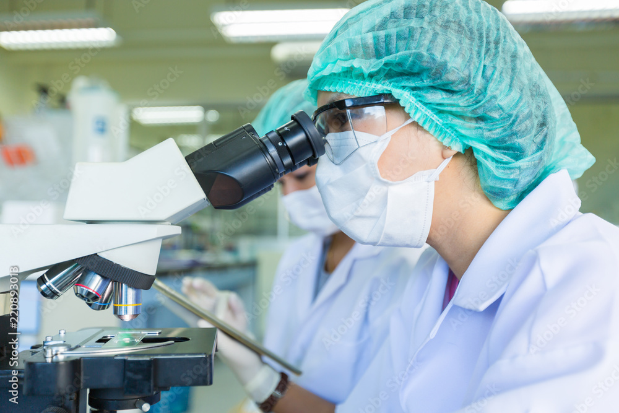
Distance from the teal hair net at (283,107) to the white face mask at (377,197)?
Around 341 mm.

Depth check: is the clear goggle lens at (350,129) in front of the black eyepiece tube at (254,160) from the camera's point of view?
no

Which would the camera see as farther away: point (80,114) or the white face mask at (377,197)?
Point (80,114), I'd say.

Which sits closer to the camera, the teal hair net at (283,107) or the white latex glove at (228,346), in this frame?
The white latex glove is the nearer one.

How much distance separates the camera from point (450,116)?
Maybe 549 mm.

